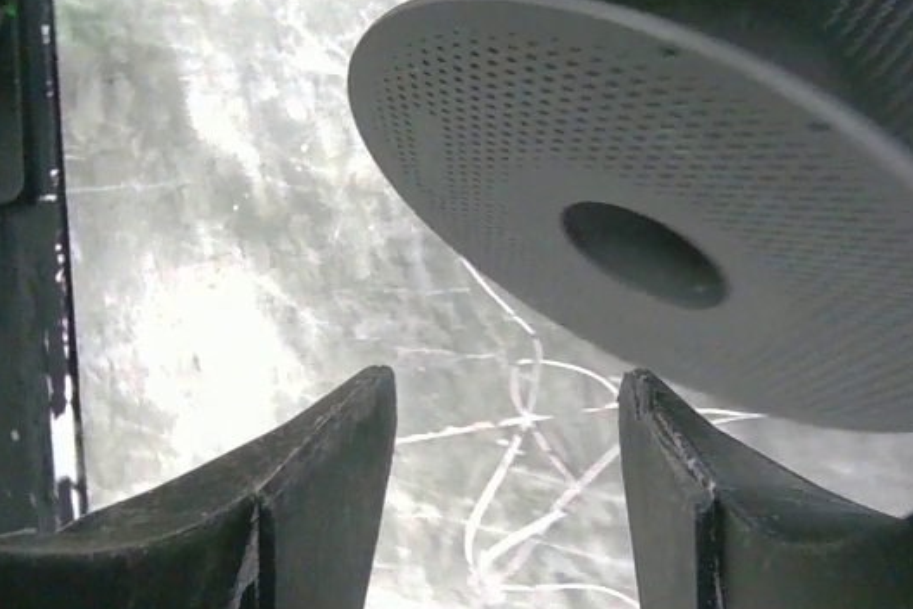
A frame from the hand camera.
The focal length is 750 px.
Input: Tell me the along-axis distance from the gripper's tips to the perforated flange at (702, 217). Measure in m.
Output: 0.047 metres
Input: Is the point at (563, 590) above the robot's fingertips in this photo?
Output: no
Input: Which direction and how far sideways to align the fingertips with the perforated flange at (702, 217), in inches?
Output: 1.8 inches to the right
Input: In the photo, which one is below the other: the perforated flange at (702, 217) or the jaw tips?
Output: the jaw tips
